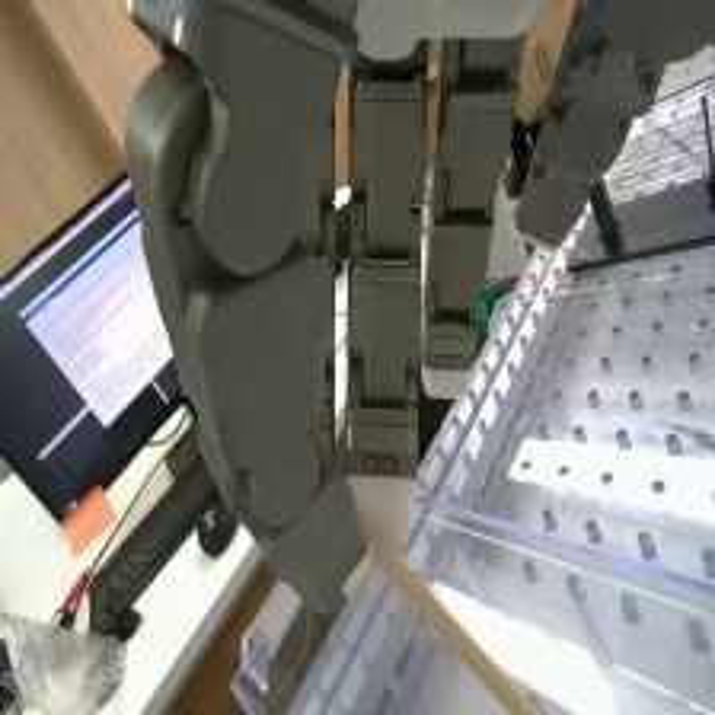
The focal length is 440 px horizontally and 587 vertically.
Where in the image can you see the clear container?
(544, 541)

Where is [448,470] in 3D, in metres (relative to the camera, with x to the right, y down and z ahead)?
(0.064, 0.064, 0.324)

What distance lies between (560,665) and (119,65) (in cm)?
266.5

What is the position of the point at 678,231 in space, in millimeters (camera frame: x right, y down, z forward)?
(233, -69, 319)

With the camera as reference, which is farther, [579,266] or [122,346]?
[122,346]

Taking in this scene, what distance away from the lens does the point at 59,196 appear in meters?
2.19

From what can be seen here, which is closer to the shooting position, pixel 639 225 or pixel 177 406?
pixel 639 225

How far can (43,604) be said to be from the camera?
848mm

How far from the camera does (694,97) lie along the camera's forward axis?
0.46m

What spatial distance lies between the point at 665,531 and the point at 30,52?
2.87 m

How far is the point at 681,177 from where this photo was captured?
36.7 cm

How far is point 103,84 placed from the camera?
2.13 m

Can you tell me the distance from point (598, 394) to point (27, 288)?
35.30 inches

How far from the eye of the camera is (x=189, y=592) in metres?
0.56

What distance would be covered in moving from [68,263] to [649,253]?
0.89 meters

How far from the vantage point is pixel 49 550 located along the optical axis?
106.3 cm

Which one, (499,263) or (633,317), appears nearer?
(633,317)

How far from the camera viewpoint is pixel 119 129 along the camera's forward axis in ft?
7.11

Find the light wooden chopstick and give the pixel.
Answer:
[451, 627]
